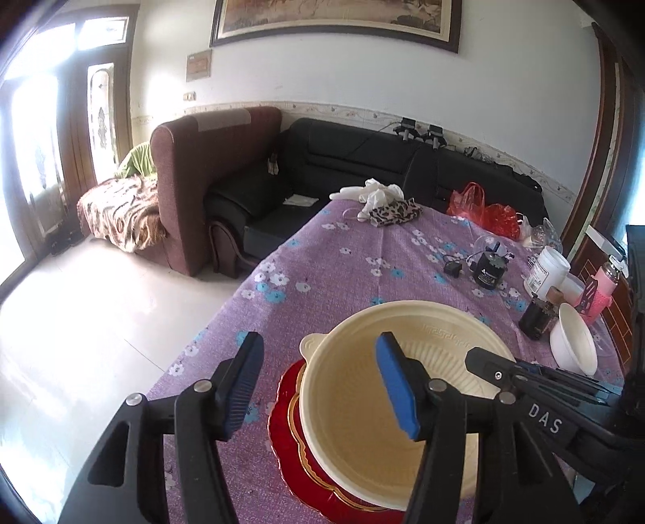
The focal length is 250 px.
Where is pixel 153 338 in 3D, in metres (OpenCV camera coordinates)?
(-0.871, 0.347, 1.051)

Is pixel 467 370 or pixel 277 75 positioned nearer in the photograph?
pixel 467 370

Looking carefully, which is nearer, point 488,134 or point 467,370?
point 467,370

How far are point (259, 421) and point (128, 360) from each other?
3.947 feet

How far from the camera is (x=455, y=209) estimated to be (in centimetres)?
107.9

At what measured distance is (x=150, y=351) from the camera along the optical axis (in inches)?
39.07

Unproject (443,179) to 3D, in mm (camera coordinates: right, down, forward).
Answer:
(714, -538, 1247)

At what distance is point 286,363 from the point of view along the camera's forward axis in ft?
0.825

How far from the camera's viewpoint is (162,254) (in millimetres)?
1339

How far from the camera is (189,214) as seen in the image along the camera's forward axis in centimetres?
115.8

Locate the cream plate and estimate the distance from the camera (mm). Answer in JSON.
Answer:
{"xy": [363, 423], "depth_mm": 140}

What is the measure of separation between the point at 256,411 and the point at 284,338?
92 mm

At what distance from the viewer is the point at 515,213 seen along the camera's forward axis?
94.1 cm

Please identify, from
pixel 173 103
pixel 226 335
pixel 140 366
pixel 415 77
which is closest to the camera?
pixel 226 335

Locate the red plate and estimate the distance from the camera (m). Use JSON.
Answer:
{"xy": [281, 419], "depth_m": 0.166}

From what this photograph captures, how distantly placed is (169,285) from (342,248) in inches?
52.28

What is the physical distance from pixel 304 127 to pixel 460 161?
3.320 ft

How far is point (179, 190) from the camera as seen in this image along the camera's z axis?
102.3 centimetres

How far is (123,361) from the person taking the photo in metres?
0.905
